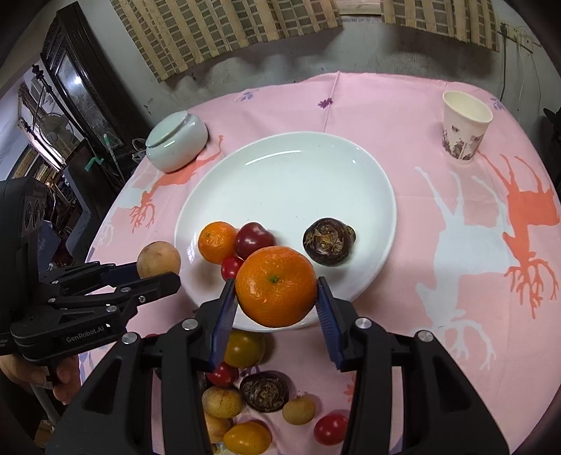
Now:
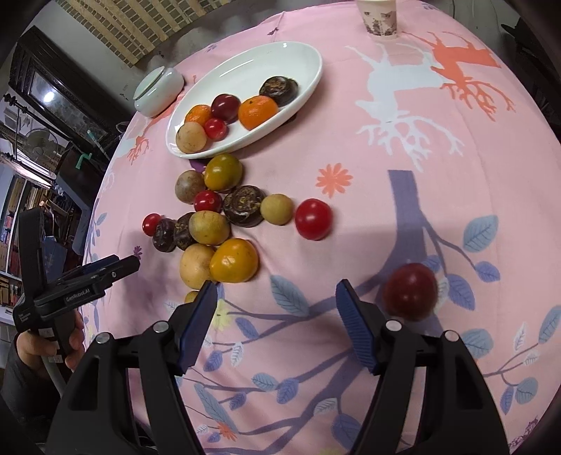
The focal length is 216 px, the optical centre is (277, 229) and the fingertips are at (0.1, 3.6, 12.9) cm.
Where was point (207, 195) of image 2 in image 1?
[222, 369]
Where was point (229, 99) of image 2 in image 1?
[262, 238]
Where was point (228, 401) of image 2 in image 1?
out of view
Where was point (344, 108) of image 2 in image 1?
[401, 294]
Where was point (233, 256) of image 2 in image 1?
[248, 441]
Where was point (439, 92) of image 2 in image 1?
[501, 281]
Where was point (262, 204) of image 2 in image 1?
[284, 409]
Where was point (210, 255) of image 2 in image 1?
[223, 425]
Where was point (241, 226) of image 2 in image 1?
[258, 411]
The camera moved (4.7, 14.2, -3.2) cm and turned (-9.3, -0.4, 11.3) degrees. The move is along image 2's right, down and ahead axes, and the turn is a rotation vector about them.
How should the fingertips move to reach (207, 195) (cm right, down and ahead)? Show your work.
Same point in image 1: (222, 369)
Lens distortion: too large to triangulate
Estimated depth ≈ 21.0 cm
Right of the camera ≈ -7.2 cm
Down from the camera ≈ -3.4 cm
Offset = (right, down, depth) - fingertips = (-7.2, -3.4, 21.0) - (0.1, 3.6, 12.9) = (-7.3, -7.0, 8.1) cm
Between the fingers? no
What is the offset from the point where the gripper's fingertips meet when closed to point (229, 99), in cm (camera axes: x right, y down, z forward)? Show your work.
Same point in image 1: (262, 238)
Lens distortion: too large to triangulate
Estimated depth ≈ 23.3 cm
Right of the camera ≈ -6.1 cm
Down from the camera ≈ -16.4 cm
Offset = (right, down, depth) - fingertips = (-6.1, -16.4, 23.3) - (0.1, 3.6, 12.9) = (-6.2, -20.0, 10.4) cm
Between the fingers? no
